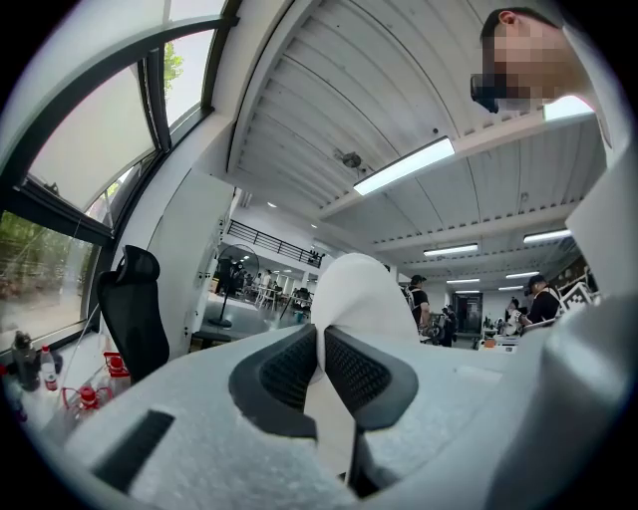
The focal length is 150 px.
Does the spot at pixel (208, 131) lie farther from the camera than the spot at pixel (254, 158)?
[A] No [B] Yes
Answer: A
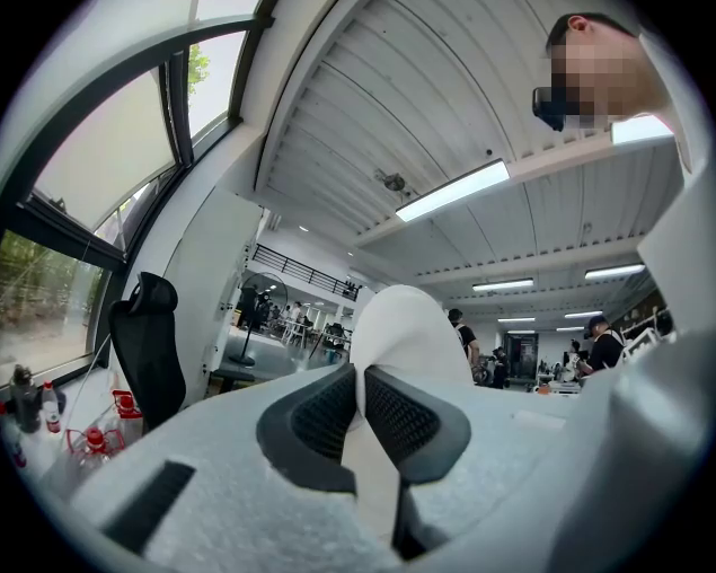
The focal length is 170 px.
Does the spot at pixel (312, 208) lie farther from the camera than the spot at pixel (379, 128)?
[A] Yes [B] No
Answer: A
